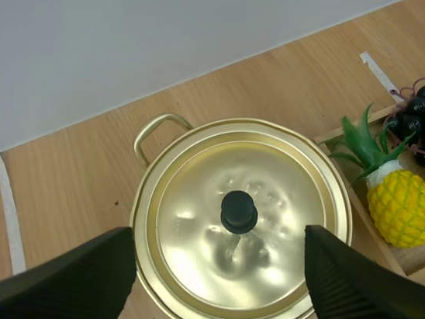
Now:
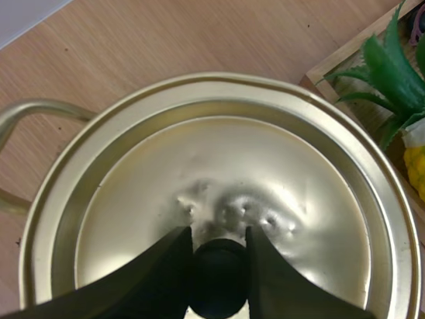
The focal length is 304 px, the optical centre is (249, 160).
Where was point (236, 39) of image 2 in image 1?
[276, 115]
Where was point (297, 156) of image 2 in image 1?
[293, 169]
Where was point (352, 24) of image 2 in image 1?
[351, 119]
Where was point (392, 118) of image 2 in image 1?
[363, 173]
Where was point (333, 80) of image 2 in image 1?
[331, 147]
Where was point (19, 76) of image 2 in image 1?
[148, 112]
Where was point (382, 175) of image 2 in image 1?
[338, 187]
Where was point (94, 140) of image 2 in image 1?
[191, 138]
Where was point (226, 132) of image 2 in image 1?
[258, 150]
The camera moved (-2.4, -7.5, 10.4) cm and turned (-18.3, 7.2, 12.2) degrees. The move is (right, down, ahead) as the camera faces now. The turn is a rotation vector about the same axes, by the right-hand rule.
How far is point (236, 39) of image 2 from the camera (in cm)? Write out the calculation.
In image 1: (276, 115)
Lens distortion: small
With the camera's turn undone = (276, 115) rotated by (18.3, -7.2, -12.2) degrees = (216, 7)
Disparity in y = 7 - 39 = -32 px
Pixels from centre = 7 - 160 = -153 px
Depth = (focal length * move down - pixels from centre * move ahead) / disparity = (304 * (-7.5) - (-153) * 10.4) / (-32) = (-2280 - (-1591.2)) / (-32) = -688.8 / (-32) = 21.5 cm
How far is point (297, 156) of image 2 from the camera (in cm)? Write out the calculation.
In image 1: (293, 169)
Lens distortion: small
With the camera's turn undone = (293, 169) rotated by (18.3, -7.2, -12.2) degrees = (246, 64)
Disparity in y = 64 - 156 = -92 px
Pixels from centre = 64 - 160 = -96 px
Depth = (focal length * move down - pixels from centre * move ahead) / disparity = (304 * (-7.5) - (-96) * 10.4) / (-92) = (-2280 - (-998.4)) / (-92) = -1281.6 / (-92) = 13.9 cm
